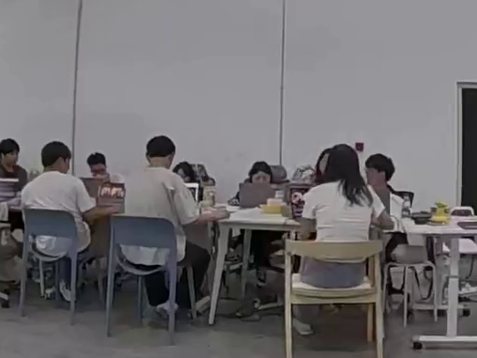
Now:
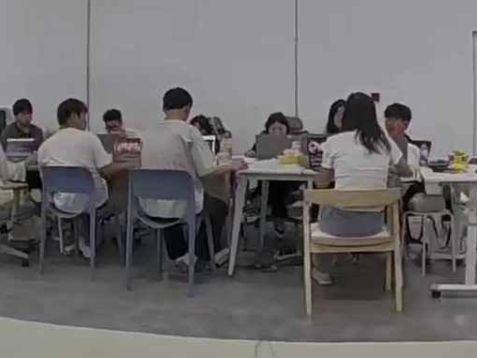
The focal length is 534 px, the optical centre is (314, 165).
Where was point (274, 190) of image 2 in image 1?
[256, 239]
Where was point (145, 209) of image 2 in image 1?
[126, 255]
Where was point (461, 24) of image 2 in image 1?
[445, 75]
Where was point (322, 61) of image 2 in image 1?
[307, 111]
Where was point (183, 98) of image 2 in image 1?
[167, 146]
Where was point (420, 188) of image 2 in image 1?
[402, 239]
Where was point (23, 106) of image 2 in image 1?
[8, 146]
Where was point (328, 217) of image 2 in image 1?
[309, 268]
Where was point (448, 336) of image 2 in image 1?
out of view
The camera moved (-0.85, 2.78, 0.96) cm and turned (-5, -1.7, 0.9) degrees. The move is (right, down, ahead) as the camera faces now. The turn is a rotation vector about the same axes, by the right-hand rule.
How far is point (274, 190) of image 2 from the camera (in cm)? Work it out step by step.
Match in image 1: (256, 239)
Lens distortion: small
With the camera's turn undone = (256, 239) rotated by (5, 1.7, -0.9) degrees = (273, 193)
Disparity in y = 193 − 190 = 3 px, too small to triangulate
Depth ≈ 492.9 cm
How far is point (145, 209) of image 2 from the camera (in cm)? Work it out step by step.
Match in image 1: (126, 255)
Lens distortion: too large to triangulate
Depth ≈ 327.3 cm
